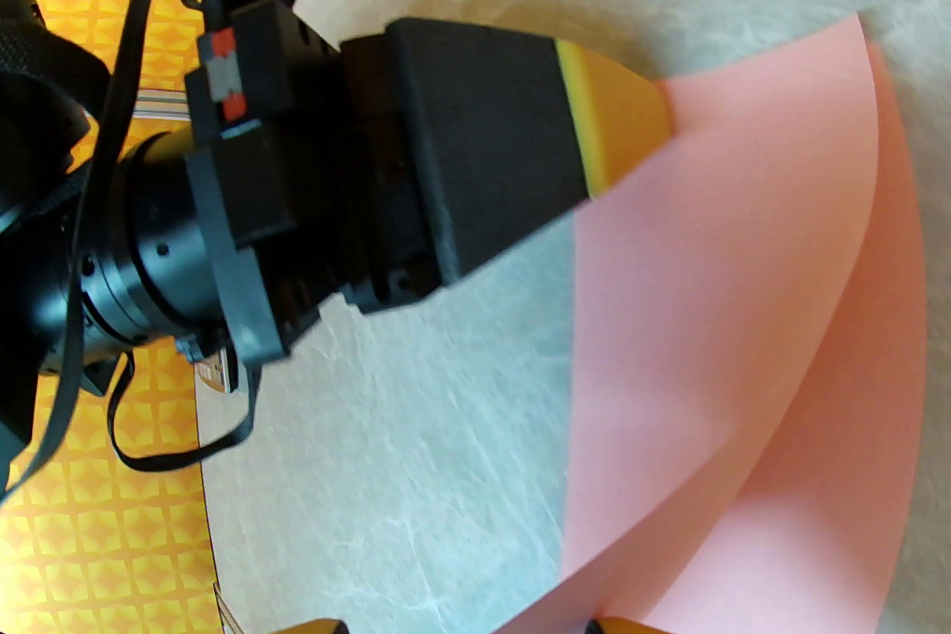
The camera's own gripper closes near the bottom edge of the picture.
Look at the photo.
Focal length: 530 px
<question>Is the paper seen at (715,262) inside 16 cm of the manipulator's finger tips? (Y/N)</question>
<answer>Y</answer>
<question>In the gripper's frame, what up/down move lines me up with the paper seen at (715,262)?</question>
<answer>up 5.5 cm</answer>
